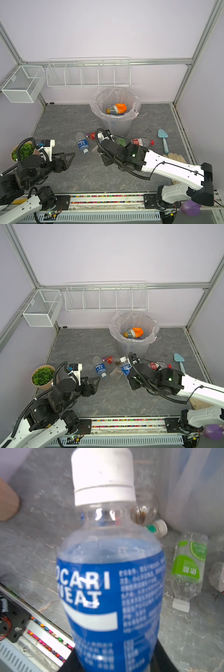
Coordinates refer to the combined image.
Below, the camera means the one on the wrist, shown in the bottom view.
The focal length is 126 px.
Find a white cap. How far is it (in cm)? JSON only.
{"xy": [103, 475], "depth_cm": 5.2}
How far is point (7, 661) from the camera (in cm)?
32.1
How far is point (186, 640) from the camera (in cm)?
27.9
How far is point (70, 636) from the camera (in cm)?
31.8
